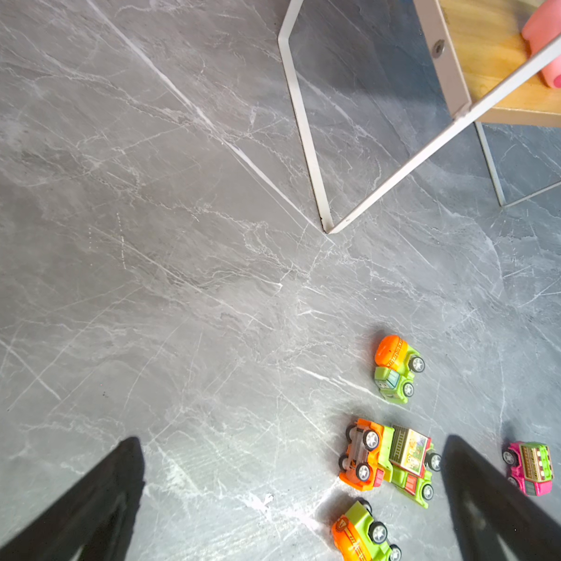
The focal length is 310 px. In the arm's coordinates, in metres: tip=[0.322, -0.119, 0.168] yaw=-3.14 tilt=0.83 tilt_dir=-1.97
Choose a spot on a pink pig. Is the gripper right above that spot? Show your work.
Pink pig: pixel (543, 22)
Going straight down, the gripper lands at: (212, 404)
Offset right in the image ≈ 0.151 m
Offset up in the image ≈ 0.211 m
Image right, in the arm's axes = (cos(yaw), sin(yaw)) = (cos(-3.14), sin(-3.14)) = (-1.000, -0.002)
Image up, in the arm's axes = (-sin(yaw), cos(yaw)) = (0.002, -1.000)
Move = offset right · image right + offset up · image up = 0.151 · (-1.000, -0.002) + 0.211 · (0.002, -1.000) = (-0.151, -0.211) m
Goal = tip + move = (0.322, -0.119) + (-0.151, -0.211) = (0.171, -0.330) m
Distance to move = √((-0.151)² + (-0.211)²) = 0.259 m
Lined up (within 0.02 m)? 0.259 ≥ 0.02, so no
